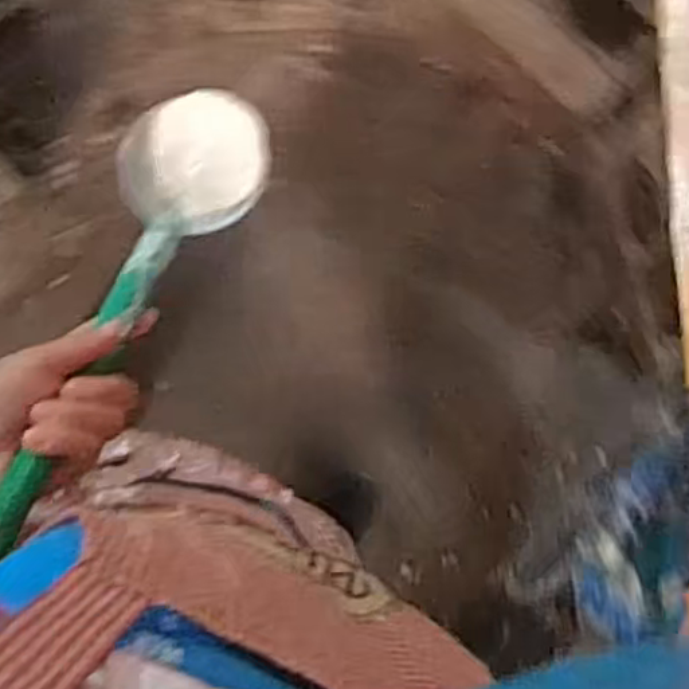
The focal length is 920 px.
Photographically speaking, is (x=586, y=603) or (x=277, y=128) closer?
(x=586, y=603)

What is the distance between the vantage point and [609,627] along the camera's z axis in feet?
3.243

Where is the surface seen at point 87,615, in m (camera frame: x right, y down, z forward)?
(-0.076, 0.080, 0.273)

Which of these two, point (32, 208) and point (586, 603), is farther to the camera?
point (32, 208)

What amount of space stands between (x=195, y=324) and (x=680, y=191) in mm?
962

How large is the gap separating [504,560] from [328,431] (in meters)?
0.343

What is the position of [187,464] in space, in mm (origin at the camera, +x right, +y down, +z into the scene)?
(-125, 95, 730)

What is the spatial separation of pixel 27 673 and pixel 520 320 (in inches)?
52.02

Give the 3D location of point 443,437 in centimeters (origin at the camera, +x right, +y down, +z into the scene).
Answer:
(16.1, 15.0, 149.8)

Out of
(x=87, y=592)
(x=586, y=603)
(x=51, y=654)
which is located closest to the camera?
(x=51, y=654)

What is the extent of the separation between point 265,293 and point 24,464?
106.8 centimetres

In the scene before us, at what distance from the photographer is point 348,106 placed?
4.902 feet

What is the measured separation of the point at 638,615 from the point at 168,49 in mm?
1079

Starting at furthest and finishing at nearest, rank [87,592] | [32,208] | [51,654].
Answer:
[32,208] > [87,592] > [51,654]

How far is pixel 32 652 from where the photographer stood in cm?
24.5

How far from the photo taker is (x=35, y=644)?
248 mm

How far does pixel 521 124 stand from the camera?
1.604m

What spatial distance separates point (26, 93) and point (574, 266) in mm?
886

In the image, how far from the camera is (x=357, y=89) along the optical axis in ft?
4.875

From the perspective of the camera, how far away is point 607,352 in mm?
1454

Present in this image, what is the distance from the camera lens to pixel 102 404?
48.7 centimetres

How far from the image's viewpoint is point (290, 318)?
152.2cm

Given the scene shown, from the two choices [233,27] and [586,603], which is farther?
[233,27]
